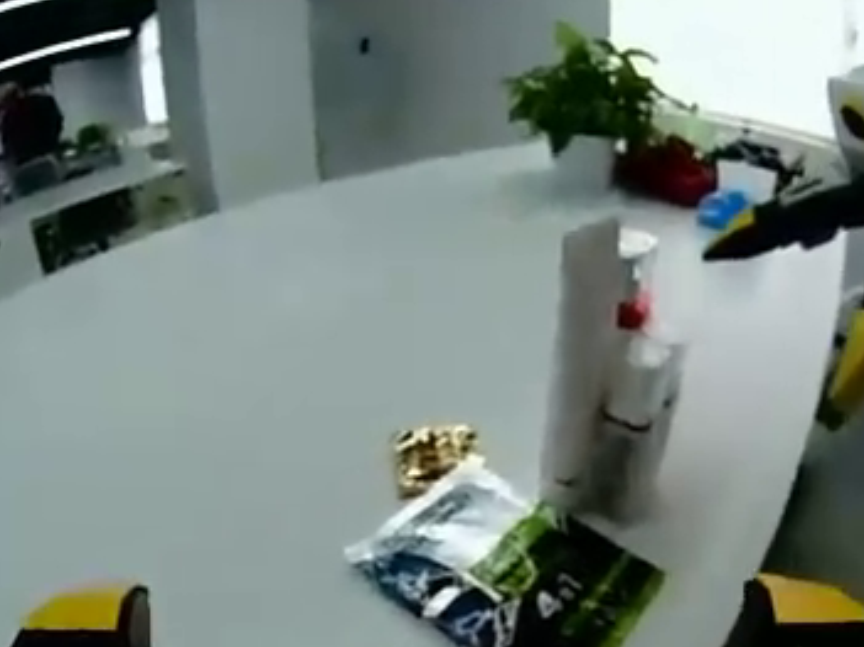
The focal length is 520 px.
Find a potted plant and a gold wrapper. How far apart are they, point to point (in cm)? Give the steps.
Potted plant: at (587, 84), depth: about 96.9 cm
Gold wrapper: at (432, 453), depth: about 37.6 cm
Difference across the image: about 75.3 cm
Depth difference = 96.9 - 37.6 = 59.3 cm
Total distance = sqrt(difference across the image^2 + depth difference^2) = sqrt(75.3^2 + 59.3^2) = 95.8 cm
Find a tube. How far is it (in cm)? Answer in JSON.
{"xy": [584, 353], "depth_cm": 25.5}
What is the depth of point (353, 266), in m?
0.719
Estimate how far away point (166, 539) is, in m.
0.309
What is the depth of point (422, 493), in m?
0.345
